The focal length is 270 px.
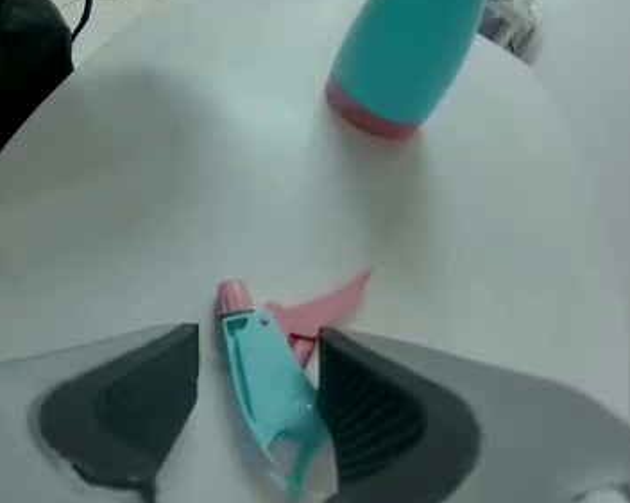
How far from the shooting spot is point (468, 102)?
0.252 meters

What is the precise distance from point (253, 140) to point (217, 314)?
0.100m

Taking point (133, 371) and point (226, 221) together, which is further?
point (226, 221)

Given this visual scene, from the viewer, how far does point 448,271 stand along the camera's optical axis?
0.165m

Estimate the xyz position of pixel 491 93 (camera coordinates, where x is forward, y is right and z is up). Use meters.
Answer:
(0.286, 0.234, 0.184)

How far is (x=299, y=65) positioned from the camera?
0.184 meters

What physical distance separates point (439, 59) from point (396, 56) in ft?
0.080

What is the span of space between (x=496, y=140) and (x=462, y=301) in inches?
7.38

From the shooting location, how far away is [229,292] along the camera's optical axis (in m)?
0.111

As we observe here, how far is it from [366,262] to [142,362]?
0.371ft

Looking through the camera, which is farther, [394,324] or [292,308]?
[394,324]

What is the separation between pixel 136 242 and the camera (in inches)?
4.34

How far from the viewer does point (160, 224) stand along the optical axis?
11.6 cm

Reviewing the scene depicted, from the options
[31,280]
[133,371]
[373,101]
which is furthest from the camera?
[373,101]

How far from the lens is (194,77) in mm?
148

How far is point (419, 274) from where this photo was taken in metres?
0.157

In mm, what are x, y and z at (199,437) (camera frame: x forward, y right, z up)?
(100, -44, -80)

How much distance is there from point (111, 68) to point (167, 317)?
17.8 centimetres

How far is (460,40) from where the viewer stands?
113 millimetres

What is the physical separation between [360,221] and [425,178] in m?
0.068

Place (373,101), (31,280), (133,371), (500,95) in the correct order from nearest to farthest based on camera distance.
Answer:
(133,371), (31,280), (373,101), (500,95)

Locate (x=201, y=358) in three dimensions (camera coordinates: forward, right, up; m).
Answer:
(0.109, -0.046, -0.048)

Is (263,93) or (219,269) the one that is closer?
(219,269)
